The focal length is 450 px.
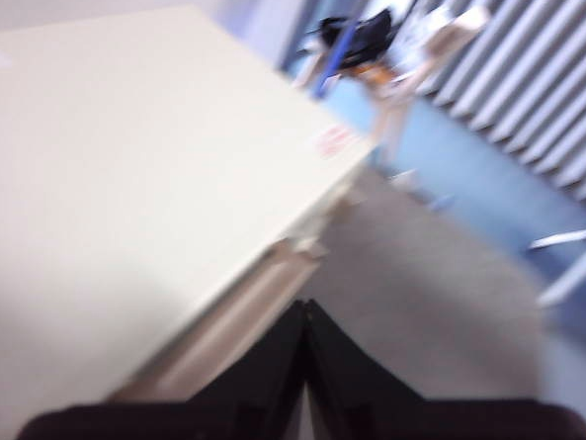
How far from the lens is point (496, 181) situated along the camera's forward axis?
276.0cm

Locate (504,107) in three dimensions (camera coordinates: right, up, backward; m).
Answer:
(1.389, 0.741, -2.936)

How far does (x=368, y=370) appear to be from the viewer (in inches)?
3.47

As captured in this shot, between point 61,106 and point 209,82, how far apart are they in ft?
0.35

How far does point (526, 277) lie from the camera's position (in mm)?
690

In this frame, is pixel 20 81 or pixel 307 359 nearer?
pixel 307 359

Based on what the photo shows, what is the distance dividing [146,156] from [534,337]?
570 mm

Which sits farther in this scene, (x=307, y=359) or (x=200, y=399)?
(x=307, y=359)

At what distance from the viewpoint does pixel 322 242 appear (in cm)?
57.2

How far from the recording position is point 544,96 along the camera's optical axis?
108.90 inches

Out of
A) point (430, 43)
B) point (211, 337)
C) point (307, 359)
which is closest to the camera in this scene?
point (307, 359)

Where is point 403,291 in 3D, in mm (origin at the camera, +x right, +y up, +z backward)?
(141, -91, -569)

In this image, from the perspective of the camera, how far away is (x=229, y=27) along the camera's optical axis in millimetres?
1012

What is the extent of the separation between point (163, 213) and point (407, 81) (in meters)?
1.64

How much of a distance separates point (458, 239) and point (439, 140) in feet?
7.66

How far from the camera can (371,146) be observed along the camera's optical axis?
0.36 meters

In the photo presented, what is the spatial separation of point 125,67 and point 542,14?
2882 millimetres

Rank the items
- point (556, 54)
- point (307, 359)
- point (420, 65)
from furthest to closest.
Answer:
point (556, 54)
point (420, 65)
point (307, 359)

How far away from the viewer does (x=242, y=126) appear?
1.024 feet

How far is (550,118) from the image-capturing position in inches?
111.09

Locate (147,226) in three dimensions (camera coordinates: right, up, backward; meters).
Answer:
(-0.073, -0.003, -0.227)

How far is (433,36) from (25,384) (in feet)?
5.32
